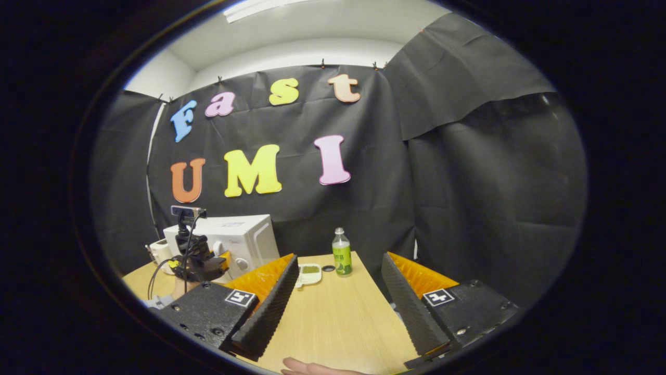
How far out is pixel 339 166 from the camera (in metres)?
0.863

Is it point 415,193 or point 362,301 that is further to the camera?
point 415,193

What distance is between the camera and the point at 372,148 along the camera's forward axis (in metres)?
0.870

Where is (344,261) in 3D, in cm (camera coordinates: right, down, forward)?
(3.2, 27.2, 52.1)

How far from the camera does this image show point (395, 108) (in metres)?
0.848

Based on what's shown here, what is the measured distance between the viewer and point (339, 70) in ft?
2.948

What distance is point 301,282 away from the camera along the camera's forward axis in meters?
0.493

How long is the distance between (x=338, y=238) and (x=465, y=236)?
1.641 feet

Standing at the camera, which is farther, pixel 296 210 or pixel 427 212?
pixel 296 210

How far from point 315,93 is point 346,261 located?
1052 mm

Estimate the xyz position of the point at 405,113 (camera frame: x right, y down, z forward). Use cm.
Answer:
(39.2, -49.0, 77.3)

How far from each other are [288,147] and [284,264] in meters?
0.856

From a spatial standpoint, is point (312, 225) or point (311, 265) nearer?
point (311, 265)

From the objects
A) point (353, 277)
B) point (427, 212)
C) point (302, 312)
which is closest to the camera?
point (302, 312)

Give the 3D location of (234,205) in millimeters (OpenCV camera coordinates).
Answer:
(-584, 99, 838)

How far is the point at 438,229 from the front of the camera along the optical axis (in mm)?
632

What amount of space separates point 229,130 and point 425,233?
130.0 cm

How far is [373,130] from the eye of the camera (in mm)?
872

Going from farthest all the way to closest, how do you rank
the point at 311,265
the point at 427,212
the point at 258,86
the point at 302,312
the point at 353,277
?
the point at 258,86 > the point at 427,212 > the point at 311,265 > the point at 353,277 > the point at 302,312

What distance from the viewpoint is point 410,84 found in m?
0.662

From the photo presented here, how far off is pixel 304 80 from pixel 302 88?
89 mm

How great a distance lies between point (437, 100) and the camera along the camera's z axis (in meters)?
0.527

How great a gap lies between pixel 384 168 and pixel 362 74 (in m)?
0.804
